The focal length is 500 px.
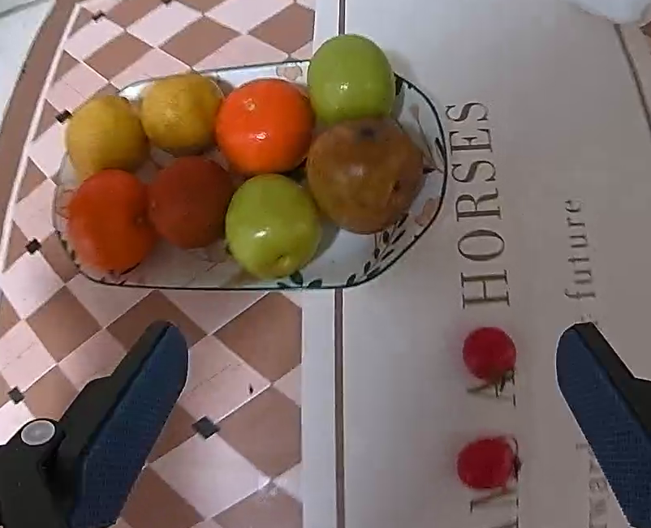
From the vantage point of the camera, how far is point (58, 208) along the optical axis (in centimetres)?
32.9

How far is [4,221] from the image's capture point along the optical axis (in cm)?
37.4

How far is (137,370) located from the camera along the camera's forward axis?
0.098 metres

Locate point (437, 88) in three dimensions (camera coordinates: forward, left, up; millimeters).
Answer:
(331, -79, 123)

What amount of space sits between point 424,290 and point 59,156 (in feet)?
1.038

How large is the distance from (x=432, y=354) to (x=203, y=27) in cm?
32.2

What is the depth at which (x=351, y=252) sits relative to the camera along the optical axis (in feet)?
0.977

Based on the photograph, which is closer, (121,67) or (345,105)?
(345,105)

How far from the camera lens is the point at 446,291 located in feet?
0.966

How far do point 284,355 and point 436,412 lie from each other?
9.6 centimetres

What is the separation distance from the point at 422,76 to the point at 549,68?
9.7 cm

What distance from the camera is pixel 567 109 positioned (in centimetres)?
31.0

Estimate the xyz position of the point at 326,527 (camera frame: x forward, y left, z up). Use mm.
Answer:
(270, 2, -158)

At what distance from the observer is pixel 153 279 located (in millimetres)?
311

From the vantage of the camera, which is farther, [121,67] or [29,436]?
[121,67]

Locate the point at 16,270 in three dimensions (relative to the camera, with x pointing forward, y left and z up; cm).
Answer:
(35.7, 25.5, -1.4)

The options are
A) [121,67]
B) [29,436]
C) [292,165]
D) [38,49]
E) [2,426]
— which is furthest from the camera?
[38,49]

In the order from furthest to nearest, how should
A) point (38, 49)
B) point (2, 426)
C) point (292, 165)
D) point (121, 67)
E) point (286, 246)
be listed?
point (38, 49)
point (121, 67)
point (2, 426)
point (292, 165)
point (286, 246)

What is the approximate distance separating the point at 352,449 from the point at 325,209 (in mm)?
140

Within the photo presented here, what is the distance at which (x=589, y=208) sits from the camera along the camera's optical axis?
28.9 cm

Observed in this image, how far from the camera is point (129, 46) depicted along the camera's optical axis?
400mm

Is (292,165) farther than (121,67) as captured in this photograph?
No

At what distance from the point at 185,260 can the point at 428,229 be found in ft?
0.509
